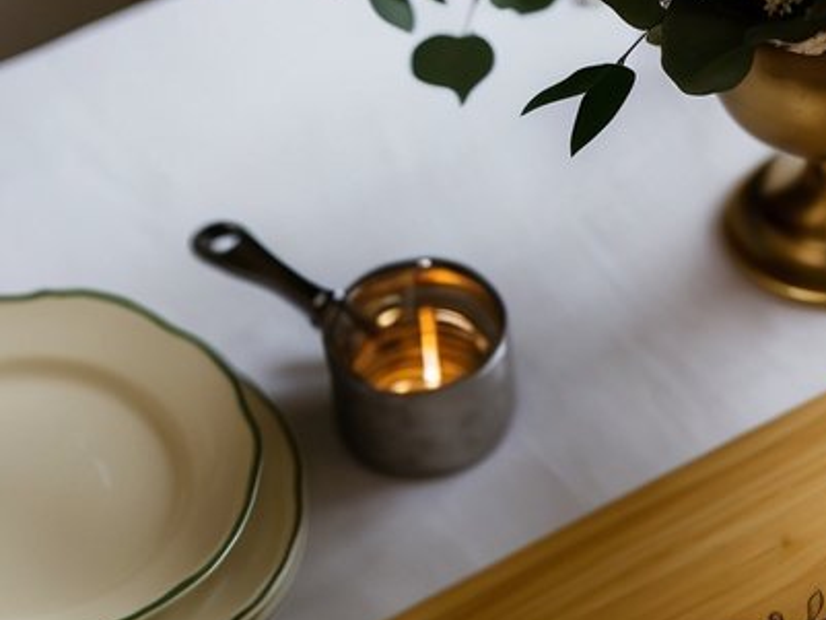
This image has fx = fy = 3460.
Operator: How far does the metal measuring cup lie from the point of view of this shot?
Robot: 1.30 meters
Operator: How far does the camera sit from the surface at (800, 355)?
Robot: 1.33 meters
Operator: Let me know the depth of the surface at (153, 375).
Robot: 1.27 meters
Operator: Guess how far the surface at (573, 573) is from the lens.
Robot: 1.24 meters
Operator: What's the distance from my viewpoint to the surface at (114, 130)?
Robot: 1.40 meters
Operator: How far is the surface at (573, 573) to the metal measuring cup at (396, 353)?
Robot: 0.12 meters
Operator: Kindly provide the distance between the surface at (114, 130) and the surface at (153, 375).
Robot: 0.17 meters
